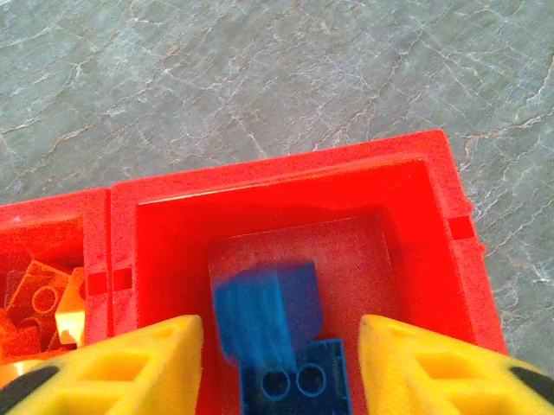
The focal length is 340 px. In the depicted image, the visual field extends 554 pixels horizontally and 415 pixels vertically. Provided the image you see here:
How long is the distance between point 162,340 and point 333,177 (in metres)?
0.074

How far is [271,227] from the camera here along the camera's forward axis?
0.179 m

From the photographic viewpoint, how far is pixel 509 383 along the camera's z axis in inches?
2.32

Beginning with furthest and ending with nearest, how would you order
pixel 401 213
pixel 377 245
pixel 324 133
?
pixel 324 133, pixel 377 245, pixel 401 213

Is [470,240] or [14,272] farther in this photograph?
[14,272]

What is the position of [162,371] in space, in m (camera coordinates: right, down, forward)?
(-0.023, 0.032, 0.064)

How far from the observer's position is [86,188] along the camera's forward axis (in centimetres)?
21.0

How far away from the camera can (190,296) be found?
153 mm

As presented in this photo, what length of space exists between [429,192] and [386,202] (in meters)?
0.049

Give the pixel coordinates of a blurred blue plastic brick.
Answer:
(260, 307)

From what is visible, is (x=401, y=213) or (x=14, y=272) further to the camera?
(x=14, y=272)

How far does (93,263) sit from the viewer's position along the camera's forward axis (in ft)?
0.375

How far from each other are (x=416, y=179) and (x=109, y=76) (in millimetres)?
214

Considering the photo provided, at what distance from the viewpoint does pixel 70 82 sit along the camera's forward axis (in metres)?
0.233

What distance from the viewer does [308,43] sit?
221 millimetres

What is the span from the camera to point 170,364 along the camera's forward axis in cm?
6.8

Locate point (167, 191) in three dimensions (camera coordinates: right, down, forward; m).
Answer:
(-0.039, -0.005, 0.118)

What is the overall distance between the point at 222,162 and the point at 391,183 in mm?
108
